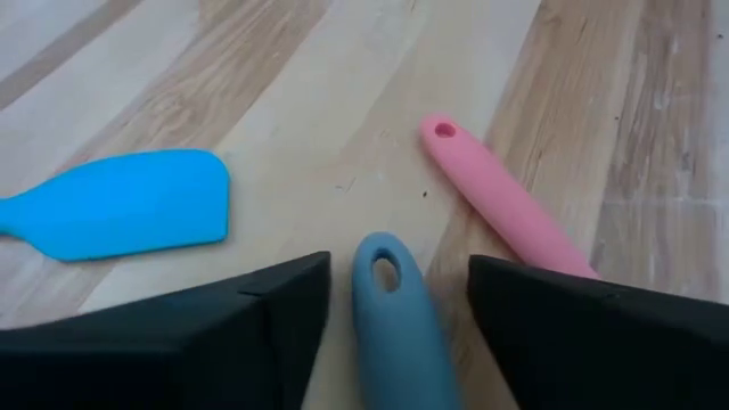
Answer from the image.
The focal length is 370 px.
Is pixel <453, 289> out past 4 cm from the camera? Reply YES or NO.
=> YES
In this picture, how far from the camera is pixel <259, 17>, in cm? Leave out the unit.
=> 15.3
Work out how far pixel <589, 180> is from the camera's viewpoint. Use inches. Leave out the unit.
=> 4.4
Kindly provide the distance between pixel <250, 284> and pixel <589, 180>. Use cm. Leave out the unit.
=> 10.2
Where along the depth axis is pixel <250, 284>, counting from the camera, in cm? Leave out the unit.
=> 6.7
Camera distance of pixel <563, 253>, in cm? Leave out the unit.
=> 9.5
